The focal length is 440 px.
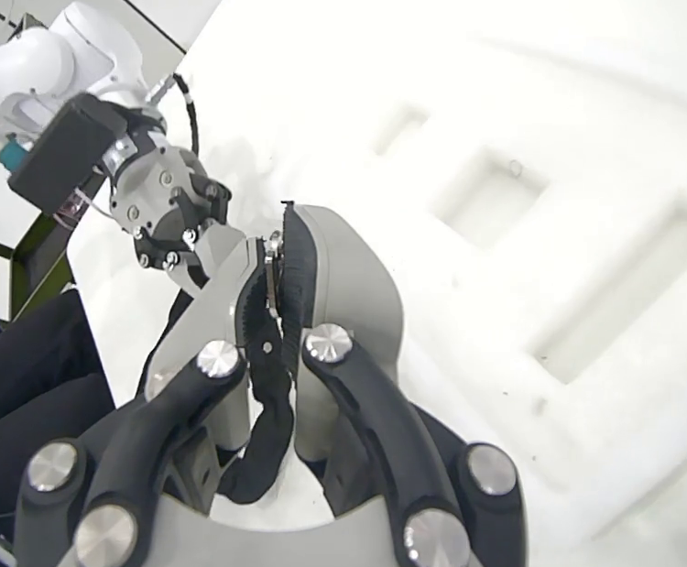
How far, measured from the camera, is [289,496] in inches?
12.31

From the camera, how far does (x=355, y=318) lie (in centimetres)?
9.7

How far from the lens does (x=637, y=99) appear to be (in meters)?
0.225

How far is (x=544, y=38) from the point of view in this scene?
26.3cm

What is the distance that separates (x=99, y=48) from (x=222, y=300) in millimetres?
326

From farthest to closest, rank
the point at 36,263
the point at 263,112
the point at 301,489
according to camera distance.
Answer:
1. the point at 36,263
2. the point at 263,112
3. the point at 301,489

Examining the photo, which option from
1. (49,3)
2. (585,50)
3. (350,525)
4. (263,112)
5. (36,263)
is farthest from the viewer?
(49,3)

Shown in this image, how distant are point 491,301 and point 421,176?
97 mm

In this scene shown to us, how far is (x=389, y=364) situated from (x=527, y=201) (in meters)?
0.188

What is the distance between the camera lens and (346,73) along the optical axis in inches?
15.84

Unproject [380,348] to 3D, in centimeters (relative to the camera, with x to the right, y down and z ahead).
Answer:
(0.8, 1.4, 9.7)

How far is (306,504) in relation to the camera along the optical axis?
0.305 meters

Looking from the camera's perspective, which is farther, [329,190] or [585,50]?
[329,190]

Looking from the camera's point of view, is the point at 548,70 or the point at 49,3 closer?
the point at 548,70

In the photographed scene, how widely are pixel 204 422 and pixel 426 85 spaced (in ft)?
0.965

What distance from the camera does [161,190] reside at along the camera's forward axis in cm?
29.9

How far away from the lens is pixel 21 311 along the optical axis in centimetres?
95.3

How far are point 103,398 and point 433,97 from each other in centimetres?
64.6

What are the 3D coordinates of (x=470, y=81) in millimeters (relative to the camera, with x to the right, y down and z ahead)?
(85, -135, 287)

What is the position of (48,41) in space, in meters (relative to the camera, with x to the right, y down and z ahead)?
(-0.228, -0.186, 0.291)

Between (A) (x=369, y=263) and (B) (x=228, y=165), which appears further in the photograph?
(B) (x=228, y=165)

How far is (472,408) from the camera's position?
0.746 feet

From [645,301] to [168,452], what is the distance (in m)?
0.212
